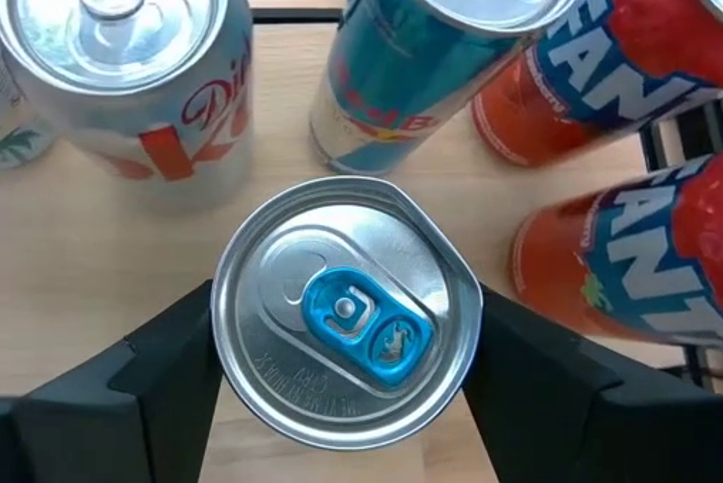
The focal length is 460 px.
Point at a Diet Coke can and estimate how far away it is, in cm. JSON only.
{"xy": [127, 42], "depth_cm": 10.5}
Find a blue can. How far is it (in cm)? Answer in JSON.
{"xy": [437, 26], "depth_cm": 10.7}
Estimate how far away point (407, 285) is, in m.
0.090
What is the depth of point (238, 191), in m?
0.225
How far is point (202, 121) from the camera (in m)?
0.120
